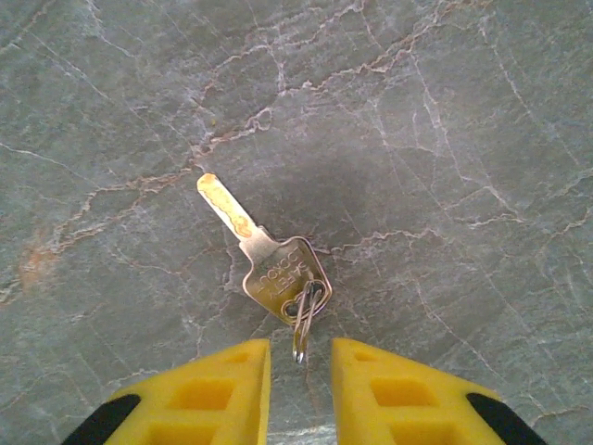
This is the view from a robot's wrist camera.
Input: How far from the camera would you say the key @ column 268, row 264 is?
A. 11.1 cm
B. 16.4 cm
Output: A
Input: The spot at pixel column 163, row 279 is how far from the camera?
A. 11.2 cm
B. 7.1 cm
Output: A
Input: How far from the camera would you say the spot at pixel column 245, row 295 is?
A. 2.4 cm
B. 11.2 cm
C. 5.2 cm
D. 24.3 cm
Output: B
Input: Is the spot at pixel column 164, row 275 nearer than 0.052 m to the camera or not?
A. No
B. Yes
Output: A
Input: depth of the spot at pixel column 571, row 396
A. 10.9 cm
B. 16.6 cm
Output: A
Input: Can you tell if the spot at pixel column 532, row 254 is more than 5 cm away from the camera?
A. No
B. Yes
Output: B
